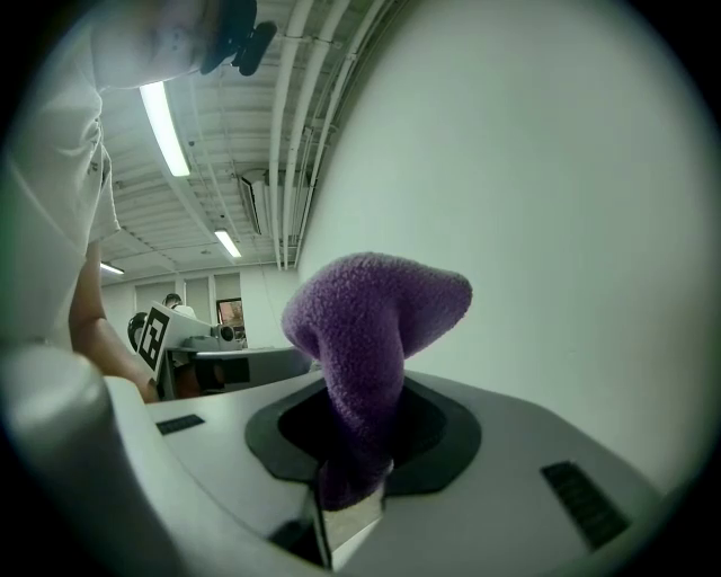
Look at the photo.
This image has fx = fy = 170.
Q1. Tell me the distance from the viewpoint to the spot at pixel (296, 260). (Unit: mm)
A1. I'd say 3719 mm.

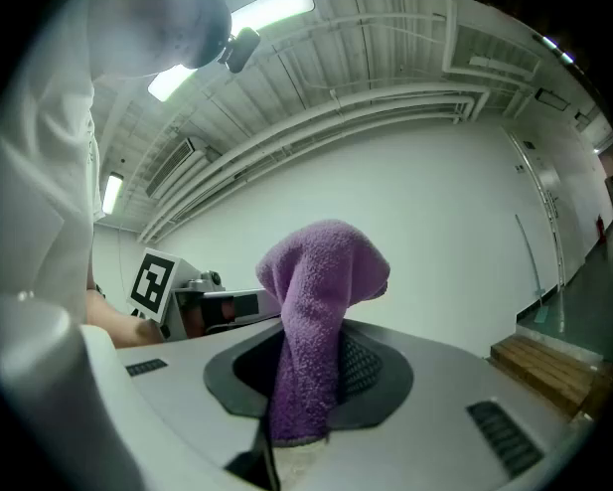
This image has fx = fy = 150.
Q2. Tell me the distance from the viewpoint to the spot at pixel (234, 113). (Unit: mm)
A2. I'd say 1125 mm.

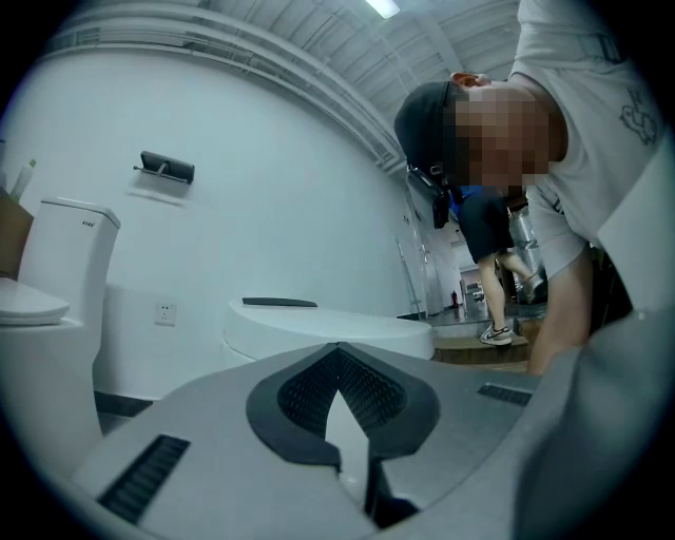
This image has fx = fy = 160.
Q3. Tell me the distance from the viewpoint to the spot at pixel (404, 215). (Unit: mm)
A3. I'd say 2276 mm.

